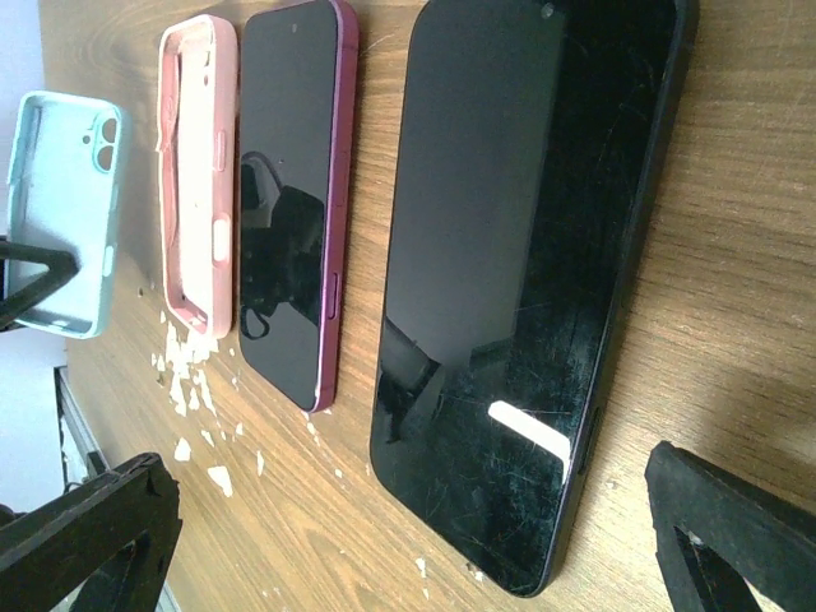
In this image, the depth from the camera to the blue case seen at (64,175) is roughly 31.9 centimetres.
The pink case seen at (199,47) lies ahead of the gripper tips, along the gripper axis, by 20.2 centimetres.
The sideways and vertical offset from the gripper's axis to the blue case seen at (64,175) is 22.4 centimetres left and 0.8 centimetres up.
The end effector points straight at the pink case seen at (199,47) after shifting 10.3 centimetres left and 7.9 centimetres up.
